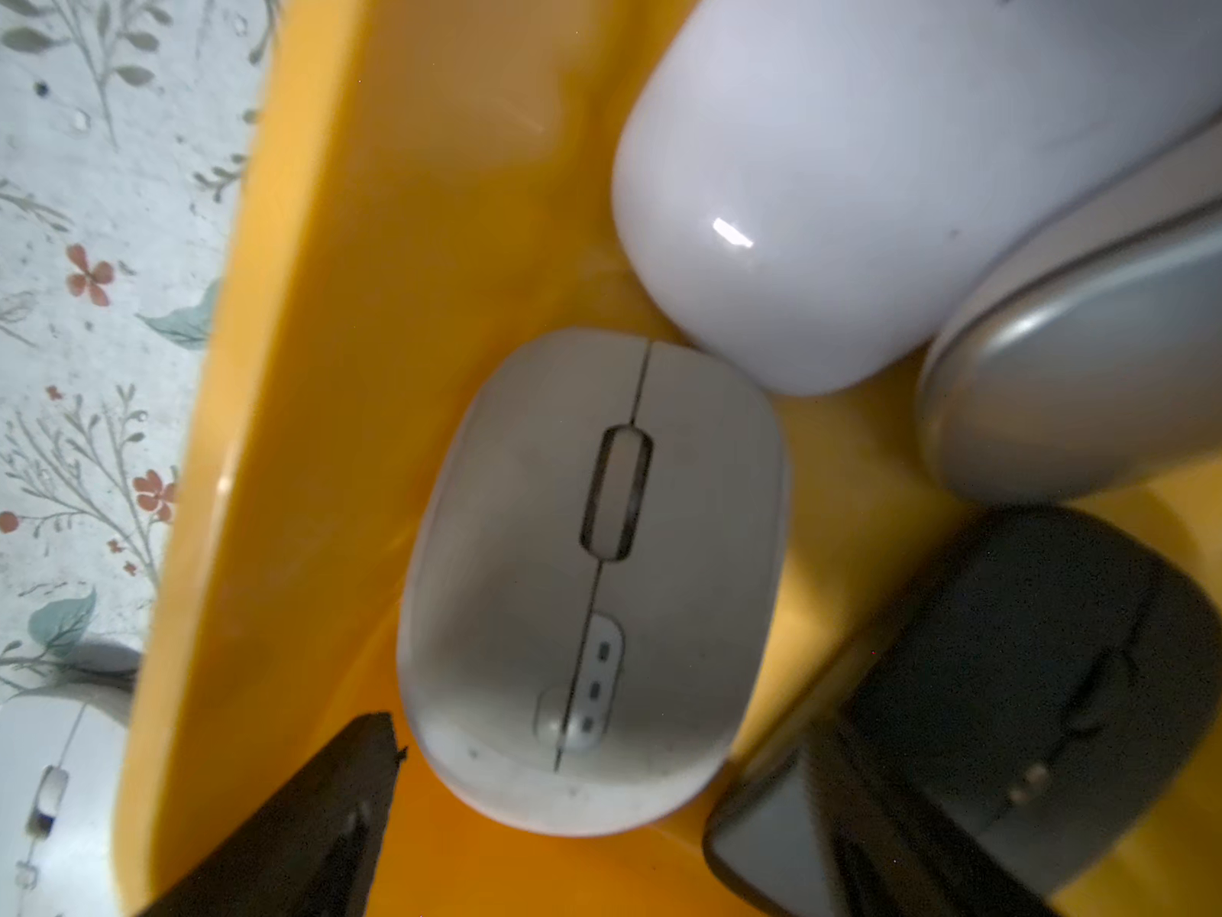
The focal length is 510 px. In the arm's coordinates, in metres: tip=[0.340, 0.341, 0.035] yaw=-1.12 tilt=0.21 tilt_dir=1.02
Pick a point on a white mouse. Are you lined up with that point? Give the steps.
White mouse: at (884, 175)
Spot straight below the gripper: (606, 741)
Error right in the picture ≈ 0.035 m
Error up in the picture ≈ 0.089 m
Picture right, in the arm's axes = (cos(yaw), sin(yaw)) = (cos(-1.12), sin(-1.12)) = (0.436, -0.900)
Picture up, in the arm's axes = (-sin(yaw), cos(yaw)) = (0.900, 0.436)
Move = error right · picture right + error up · picture up = 0.035 · (0.436, -0.900) + 0.089 · (0.900, 0.436) = (0.095, 0.007) m
Goal = tip + move = (0.340, 0.341) + (0.095, 0.007) = (0.435, 0.348) m
Distance to move = √(0.095² + 0.007²) = 0.095 m
Lined up (within 0.02 m)? 0.095 ≥ 0.02, so no
